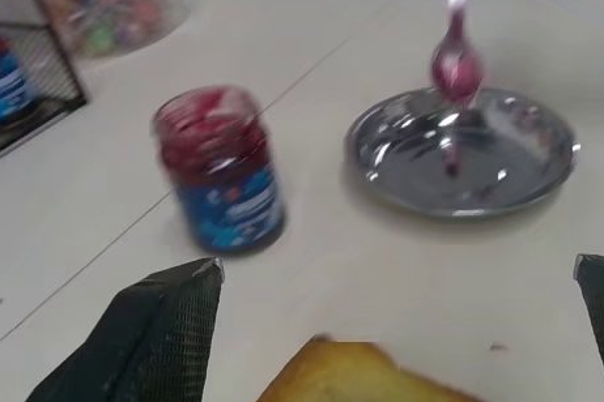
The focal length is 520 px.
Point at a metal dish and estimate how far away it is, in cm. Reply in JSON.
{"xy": [441, 159], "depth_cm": 34.3}
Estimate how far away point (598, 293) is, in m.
0.095
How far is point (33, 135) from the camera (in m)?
0.428
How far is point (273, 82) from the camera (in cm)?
46.4
